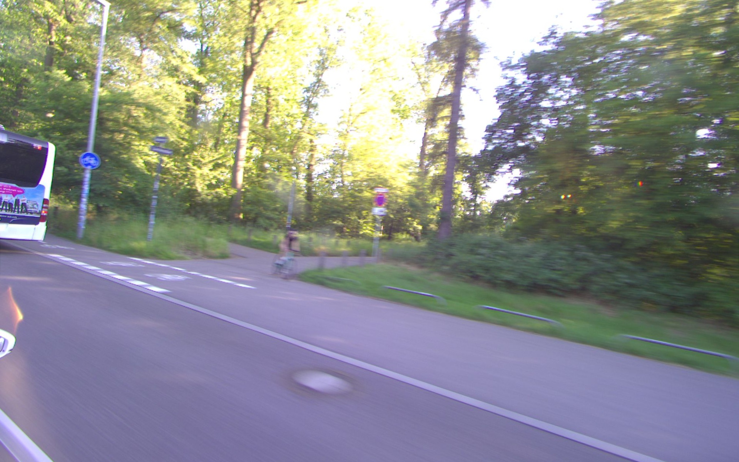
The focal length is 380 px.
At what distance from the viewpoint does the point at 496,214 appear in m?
22.2

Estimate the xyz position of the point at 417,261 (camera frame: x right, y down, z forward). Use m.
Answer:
(2.09, 0.90, 17.21)

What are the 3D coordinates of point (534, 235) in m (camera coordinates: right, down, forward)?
(7.80, -0.27, 18.17)

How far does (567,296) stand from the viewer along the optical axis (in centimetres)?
1268

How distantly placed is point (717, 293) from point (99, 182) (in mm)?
22407

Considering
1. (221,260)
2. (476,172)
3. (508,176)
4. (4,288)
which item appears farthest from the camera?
(508,176)

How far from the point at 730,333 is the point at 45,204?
17.5m

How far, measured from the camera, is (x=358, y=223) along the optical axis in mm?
36288

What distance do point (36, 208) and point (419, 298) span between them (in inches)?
378

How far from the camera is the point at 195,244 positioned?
15.1 meters

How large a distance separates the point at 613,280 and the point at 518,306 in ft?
10.4

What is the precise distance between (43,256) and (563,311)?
1456 centimetres

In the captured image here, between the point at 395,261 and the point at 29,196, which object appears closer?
the point at 29,196

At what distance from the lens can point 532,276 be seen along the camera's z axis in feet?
41.8

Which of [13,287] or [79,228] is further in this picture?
[79,228]

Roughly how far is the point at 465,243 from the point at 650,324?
6.75m

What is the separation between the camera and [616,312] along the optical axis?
448 inches

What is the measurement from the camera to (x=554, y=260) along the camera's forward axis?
1310cm

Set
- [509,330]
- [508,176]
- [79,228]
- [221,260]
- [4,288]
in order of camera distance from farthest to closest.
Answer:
[508,176] → [79,228] → [221,260] → [509,330] → [4,288]

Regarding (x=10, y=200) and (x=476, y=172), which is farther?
(x=476, y=172)

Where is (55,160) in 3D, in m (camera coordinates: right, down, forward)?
(-7.07, -1.74, 8.51)

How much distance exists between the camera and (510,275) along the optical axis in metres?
13.2

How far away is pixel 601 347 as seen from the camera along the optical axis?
7839 millimetres
